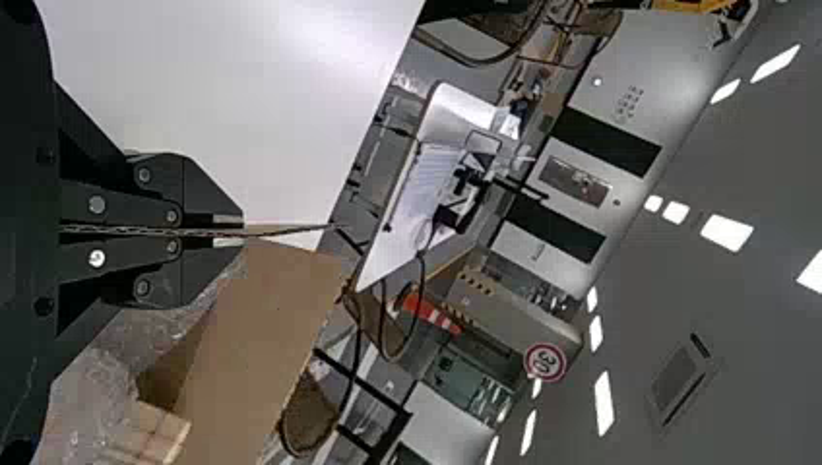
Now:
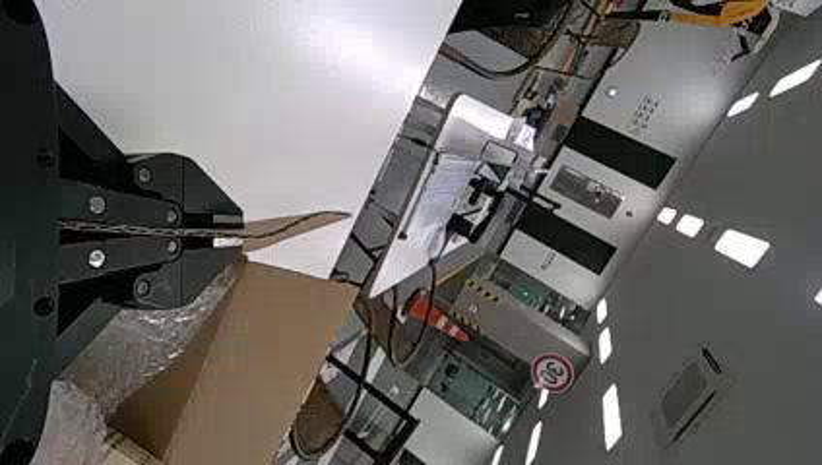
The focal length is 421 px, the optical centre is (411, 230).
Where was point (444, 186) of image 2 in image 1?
[429, 177]
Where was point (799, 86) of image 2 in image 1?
[780, 71]
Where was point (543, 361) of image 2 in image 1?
[536, 351]
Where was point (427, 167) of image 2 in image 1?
[410, 157]
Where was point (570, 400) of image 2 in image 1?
[563, 388]
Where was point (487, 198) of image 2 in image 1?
[472, 188]
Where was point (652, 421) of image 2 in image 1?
[643, 406]
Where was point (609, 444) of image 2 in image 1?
[602, 430]
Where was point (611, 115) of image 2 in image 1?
[597, 104]
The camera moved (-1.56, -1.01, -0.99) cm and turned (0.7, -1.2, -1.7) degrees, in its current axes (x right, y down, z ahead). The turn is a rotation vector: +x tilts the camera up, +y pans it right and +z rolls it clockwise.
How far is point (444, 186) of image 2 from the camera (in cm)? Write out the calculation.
Match in image 1: (429, 177)
Lens distortion: small
Corrected for the turn = (429, 177) rotated by (-0.7, 1.2, 1.7) degrees = (439, 183)
Parallax in x = 439 - 444 = -5 px, too small to triangulate
Estimated depth: about 119.9 cm
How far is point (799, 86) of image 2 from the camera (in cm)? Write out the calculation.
Match in image 1: (780, 71)
Lens distortion: small
Corrected for the turn = (780, 71) rotated by (-0.7, 1.2, 1.7) degrees = (799, 85)
Parallax in y = 85 - 86 = -1 px, too small to triangulate
Estimated depth: about 549.5 cm
